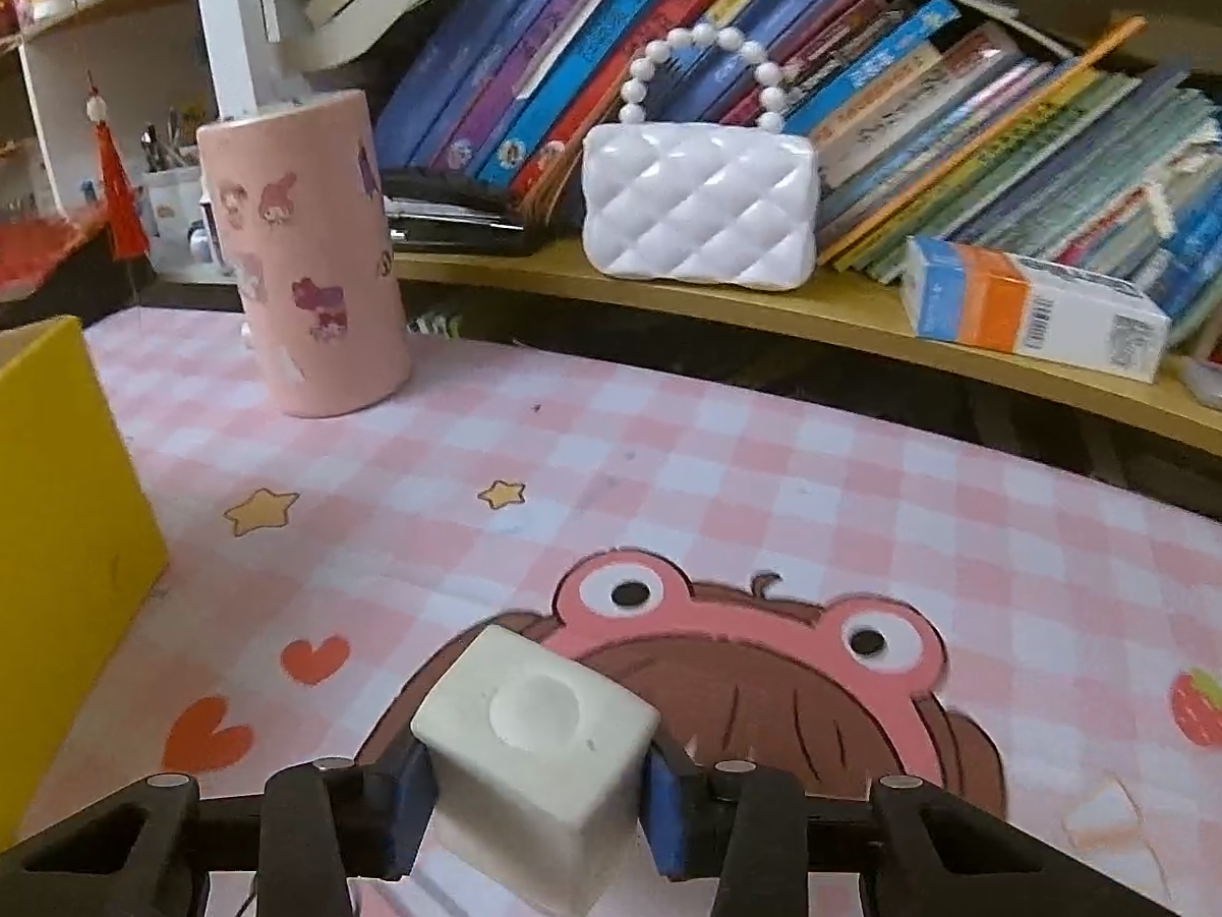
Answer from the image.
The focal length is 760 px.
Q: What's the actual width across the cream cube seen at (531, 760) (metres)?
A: 0.042 m
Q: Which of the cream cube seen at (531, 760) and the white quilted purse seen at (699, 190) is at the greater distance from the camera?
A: The white quilted purse
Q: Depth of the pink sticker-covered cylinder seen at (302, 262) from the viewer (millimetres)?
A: 328 mm
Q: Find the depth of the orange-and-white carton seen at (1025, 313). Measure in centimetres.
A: 29.7 cm
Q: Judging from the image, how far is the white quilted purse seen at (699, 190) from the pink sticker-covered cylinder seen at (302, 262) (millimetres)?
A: 197 mm
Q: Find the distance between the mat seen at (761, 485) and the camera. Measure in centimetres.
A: 30.9 cm
